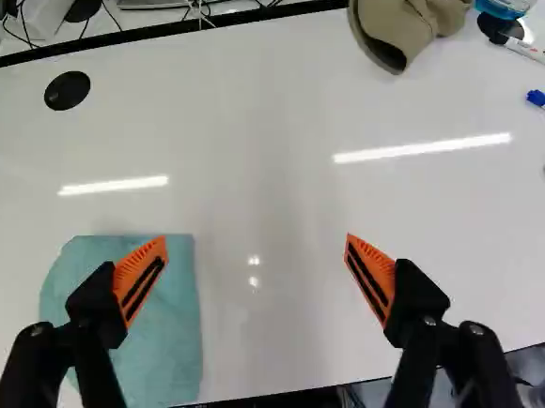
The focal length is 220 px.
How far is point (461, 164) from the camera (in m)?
0.326
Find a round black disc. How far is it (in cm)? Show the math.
Location: (67, 92)
Edges: (44, 102), (90, 79)
Size in pixels = sqrt((90 - 44)^2 + (102 - 79)^2) = 51 px
Real size: about 9.3 cm
Distance from the camera = focal length * real size / size in pixels = 220 * 9.3 / 51 = 40.1 cm
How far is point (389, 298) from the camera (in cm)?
11.5
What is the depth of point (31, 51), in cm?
44.4
